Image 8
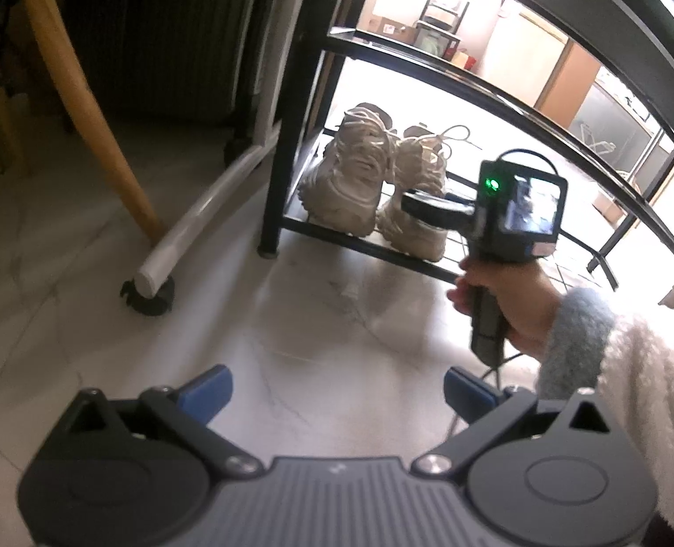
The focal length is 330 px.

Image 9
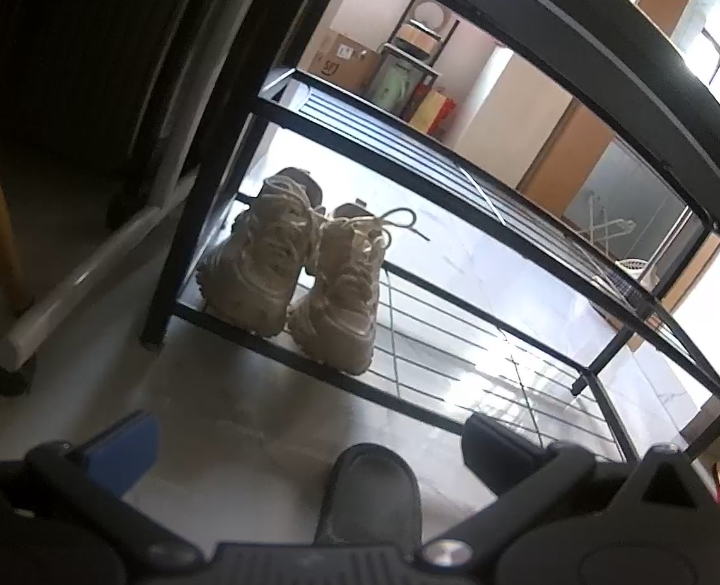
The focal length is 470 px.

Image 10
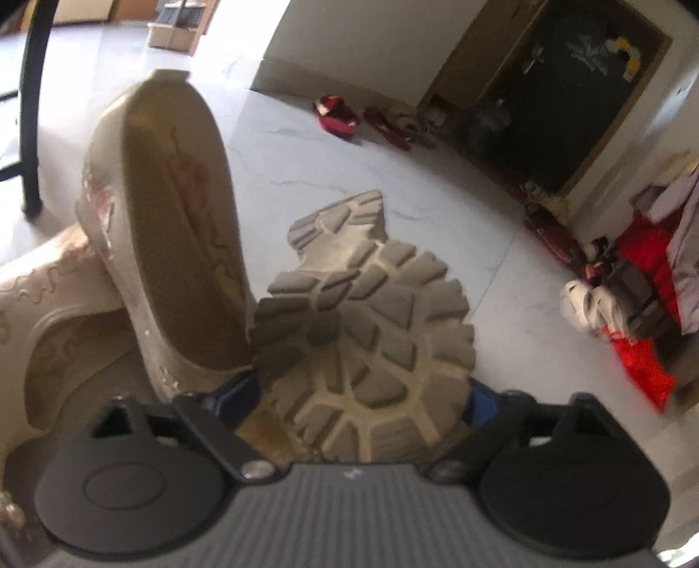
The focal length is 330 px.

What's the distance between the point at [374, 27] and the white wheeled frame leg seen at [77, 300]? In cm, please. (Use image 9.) 306.5
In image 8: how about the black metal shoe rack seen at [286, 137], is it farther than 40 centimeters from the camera No
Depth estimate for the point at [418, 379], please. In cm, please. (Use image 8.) 32.5
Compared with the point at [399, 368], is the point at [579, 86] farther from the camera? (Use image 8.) Yes
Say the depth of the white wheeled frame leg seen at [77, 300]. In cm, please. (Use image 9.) 33.5
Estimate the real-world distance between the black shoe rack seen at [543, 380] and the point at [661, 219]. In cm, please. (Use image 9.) 255.6
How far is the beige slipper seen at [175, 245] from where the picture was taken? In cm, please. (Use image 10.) 13.6
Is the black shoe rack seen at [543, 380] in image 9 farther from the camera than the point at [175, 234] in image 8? Yes
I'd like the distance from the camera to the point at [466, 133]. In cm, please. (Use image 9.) 265.3
